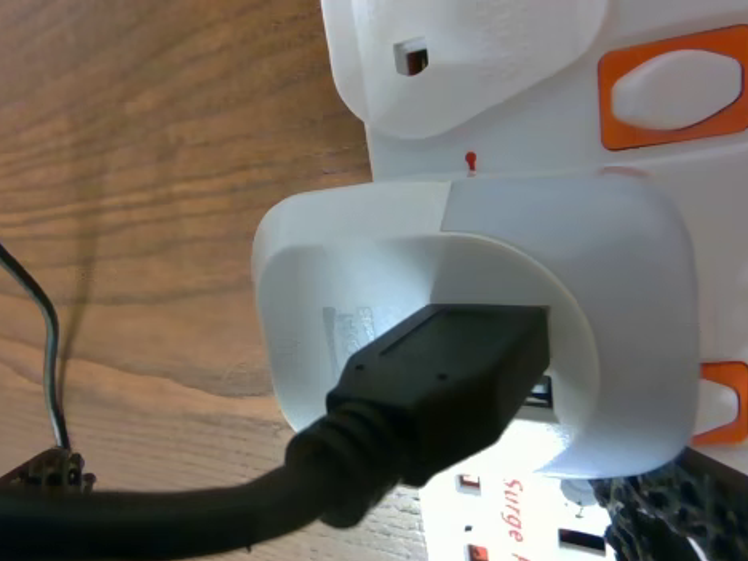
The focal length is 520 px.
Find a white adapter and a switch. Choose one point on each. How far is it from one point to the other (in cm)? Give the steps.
White adapter: at (381, 248), depth ≈ 7.3 cm
Switch: at (683, 85), depth ≈ 7.9 cm
Gap across the image ≈ 5.4 cm
Depth gap = 7.9 - 7.3 = 0.6 cm
Distance = √(gap across the image² + depth gap²) = √(5.4² + 0.6²) = 5.4 cm
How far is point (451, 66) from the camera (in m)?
0.090
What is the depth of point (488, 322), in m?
0.061
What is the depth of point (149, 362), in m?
0.206
